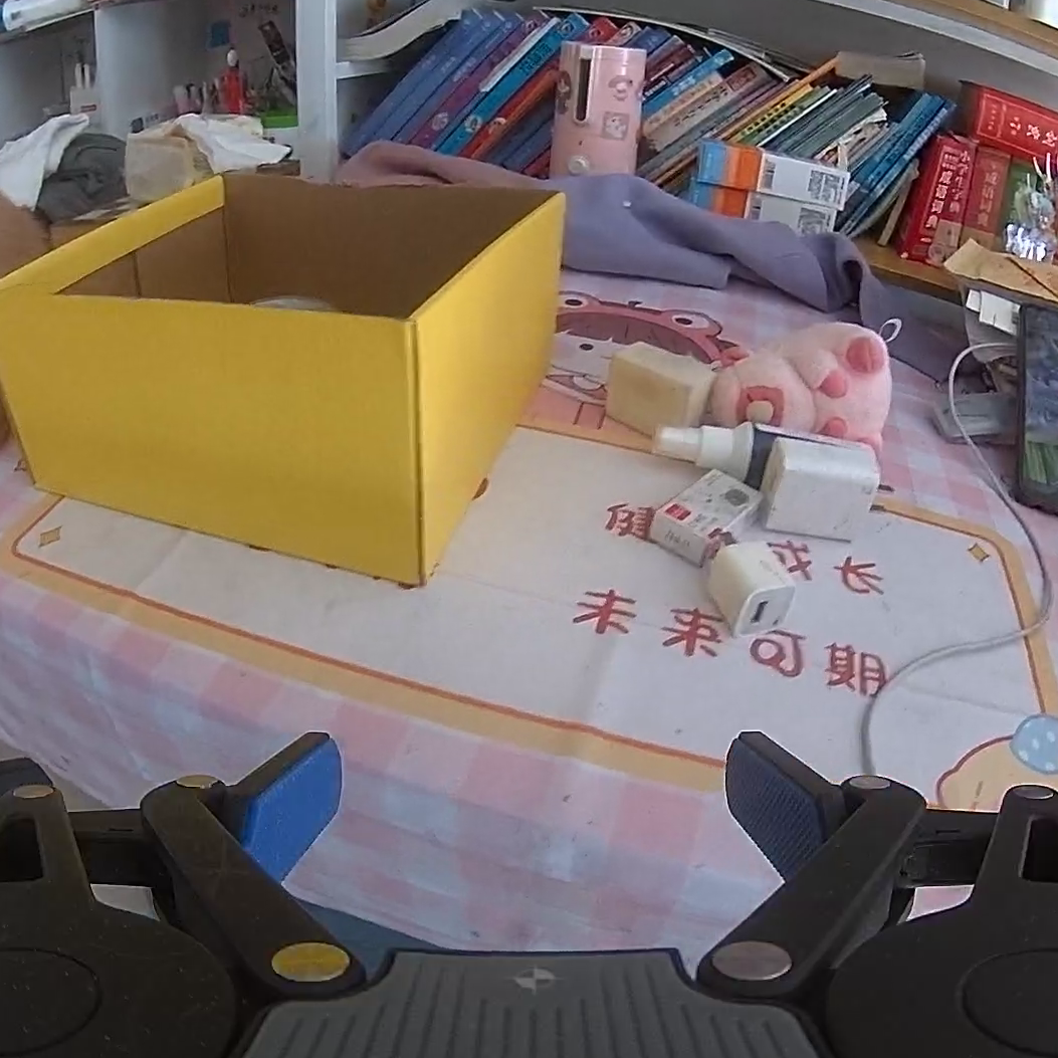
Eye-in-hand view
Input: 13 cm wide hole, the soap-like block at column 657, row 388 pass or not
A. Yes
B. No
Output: A
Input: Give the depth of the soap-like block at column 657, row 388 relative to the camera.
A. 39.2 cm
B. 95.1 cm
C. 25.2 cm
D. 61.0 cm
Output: A
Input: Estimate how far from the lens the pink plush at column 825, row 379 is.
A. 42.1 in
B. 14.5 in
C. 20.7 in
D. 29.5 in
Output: B
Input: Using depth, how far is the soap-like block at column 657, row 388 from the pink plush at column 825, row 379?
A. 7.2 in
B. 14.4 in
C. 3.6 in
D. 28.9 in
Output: C
